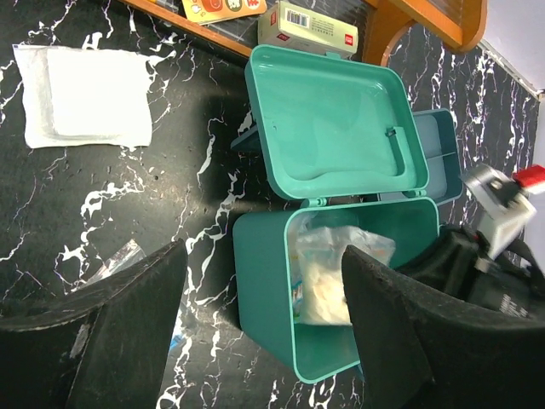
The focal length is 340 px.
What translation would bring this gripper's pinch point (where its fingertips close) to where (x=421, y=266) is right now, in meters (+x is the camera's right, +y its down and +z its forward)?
(0.140, 0.034, 0.147)

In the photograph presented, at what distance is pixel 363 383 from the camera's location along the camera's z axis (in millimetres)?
495

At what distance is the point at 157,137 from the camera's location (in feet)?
1.16

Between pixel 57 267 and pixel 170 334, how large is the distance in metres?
0.24

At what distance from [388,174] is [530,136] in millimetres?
622

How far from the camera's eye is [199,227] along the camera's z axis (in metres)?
0.38

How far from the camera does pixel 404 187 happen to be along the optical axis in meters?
0.38

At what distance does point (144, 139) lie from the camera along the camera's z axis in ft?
1.12

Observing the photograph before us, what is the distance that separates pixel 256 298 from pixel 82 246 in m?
0.18

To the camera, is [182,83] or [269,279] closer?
[269,279]

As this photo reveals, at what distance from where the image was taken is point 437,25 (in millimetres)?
338

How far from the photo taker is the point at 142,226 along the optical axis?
0.34m

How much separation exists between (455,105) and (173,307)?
67.1 cm

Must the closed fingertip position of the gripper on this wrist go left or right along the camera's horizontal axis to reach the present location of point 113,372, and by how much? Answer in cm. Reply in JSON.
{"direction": "left", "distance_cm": 3.5}

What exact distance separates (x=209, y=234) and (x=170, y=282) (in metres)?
0.26

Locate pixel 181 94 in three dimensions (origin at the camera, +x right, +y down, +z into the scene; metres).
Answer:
(-0.093, -0.124, 0.367)

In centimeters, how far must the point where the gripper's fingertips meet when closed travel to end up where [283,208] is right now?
28.3

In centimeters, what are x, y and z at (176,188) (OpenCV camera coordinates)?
(-9.7, -2.0, 36.3)

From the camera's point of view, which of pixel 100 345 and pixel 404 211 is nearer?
pixel 100 345

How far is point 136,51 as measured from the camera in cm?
34.4

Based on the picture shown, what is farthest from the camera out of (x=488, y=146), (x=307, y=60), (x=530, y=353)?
(x=488, y=146)

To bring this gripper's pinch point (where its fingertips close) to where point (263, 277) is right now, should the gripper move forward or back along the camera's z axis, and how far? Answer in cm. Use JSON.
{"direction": "forward", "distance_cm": 17.3}

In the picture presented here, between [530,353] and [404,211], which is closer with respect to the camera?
[530,353]

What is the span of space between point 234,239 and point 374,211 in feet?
0.66

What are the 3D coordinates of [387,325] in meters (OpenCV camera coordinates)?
(0.033, 0.033, 0.091)

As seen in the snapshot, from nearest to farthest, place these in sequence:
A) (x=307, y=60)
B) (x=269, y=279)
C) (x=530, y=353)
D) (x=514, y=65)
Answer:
(x=530, y=353)
(x=269, y=279)
(x=307, y=60)
(x=514, y=65)

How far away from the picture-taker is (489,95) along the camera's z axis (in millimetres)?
682
